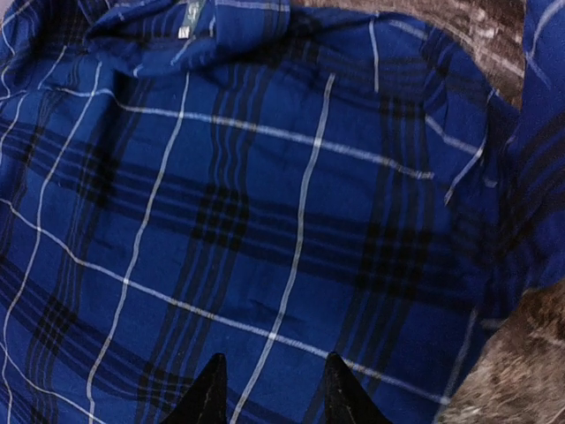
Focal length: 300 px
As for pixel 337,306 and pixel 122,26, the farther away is pixel 122,26.
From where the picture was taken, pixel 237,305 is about 180 millimetres away.
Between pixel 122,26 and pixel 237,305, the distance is 283 millimetres.
